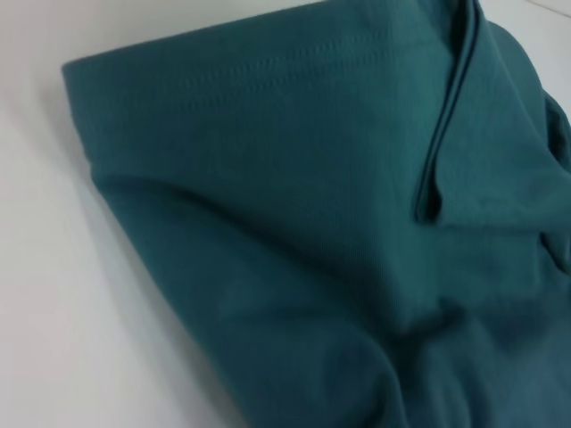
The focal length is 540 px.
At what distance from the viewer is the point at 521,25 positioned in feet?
1.411

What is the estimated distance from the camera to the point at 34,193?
0.181 meters

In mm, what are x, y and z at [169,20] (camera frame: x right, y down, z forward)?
(-46, -83, 229)

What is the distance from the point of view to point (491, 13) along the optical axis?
40.6 centimetres

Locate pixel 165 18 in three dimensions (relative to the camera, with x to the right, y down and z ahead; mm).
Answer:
(-48, -83, 228)

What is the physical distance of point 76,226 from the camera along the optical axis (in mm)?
186

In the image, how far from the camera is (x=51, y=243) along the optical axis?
0.180 metres

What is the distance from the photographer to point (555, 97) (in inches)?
16.58

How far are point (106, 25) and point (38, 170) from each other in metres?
0.066

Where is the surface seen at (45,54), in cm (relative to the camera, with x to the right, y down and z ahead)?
(-8.2, -5.8, 19.3)

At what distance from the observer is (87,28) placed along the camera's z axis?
20.5cm

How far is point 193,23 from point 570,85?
0.346 meters

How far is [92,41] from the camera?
0.672 feet

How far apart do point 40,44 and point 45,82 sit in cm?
1.4

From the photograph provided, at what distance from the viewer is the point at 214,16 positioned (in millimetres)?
245
